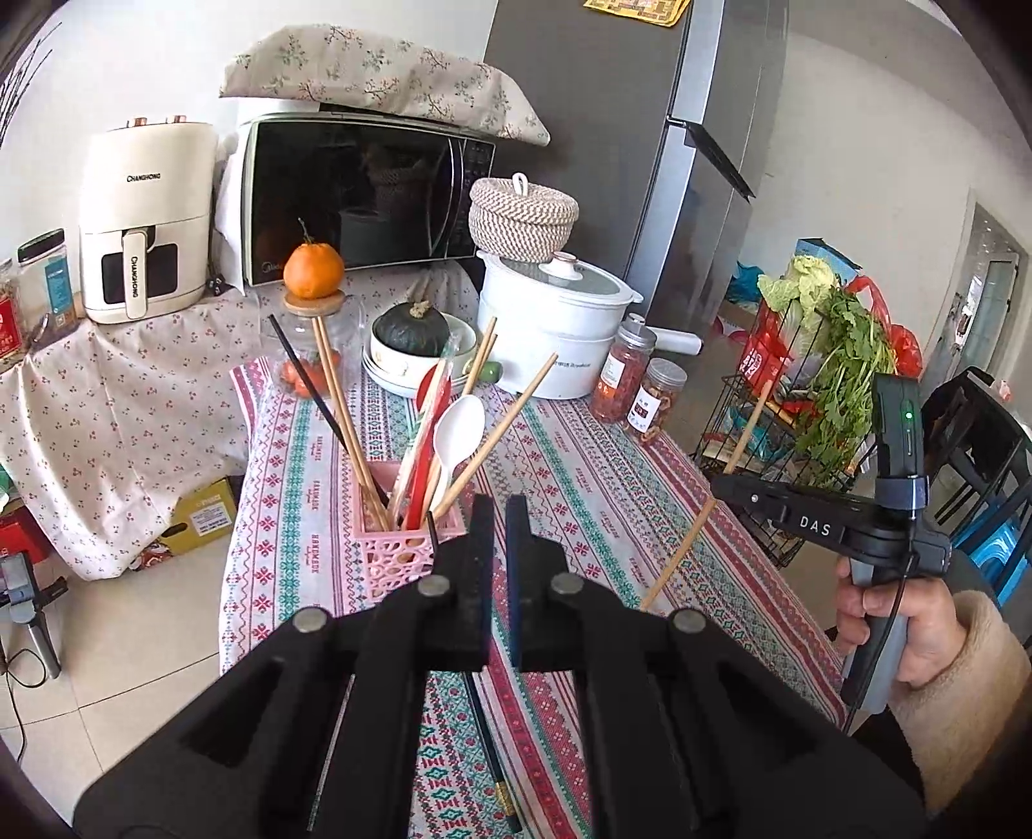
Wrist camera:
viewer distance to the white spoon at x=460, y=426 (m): 0.282
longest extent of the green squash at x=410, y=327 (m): 0.103
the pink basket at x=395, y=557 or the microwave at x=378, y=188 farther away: microwave
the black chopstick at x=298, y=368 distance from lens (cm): 25.2
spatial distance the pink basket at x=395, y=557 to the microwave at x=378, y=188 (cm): 53.6
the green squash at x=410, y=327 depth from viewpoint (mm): 493
